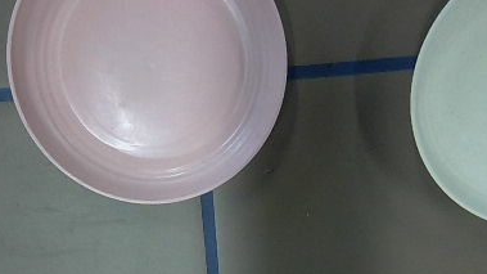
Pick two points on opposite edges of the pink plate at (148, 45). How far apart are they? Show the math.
Actual size ≈ 20.4 cm
Edge pixels: (8, 60), (285, 60)
Size in the image = 285 - 8 = 277 px
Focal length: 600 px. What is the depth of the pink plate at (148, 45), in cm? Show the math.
Depth = focal length × actual size / size in the image = 600 × 20.4 / 277 = 44.2 cm
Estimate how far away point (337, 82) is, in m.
0.459
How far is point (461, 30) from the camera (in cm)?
43.1
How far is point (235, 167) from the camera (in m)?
0.459
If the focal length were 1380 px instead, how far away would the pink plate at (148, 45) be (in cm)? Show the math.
Depth = focal length × actual size / size in the image = 1380 × 20.4 / 277 = 101.6 cm
